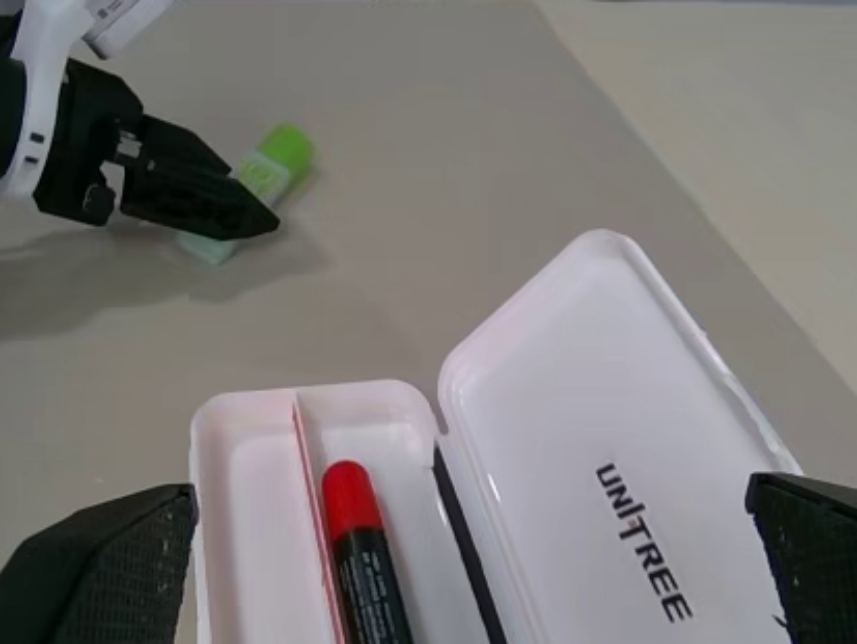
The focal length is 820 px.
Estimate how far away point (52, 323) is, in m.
0.34
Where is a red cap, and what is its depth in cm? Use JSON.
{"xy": [349, 497], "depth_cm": 27.1}
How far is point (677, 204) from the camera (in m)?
0.45
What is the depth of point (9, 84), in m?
0.31
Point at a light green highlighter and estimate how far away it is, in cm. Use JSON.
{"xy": [277, 165], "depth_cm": 42.0}
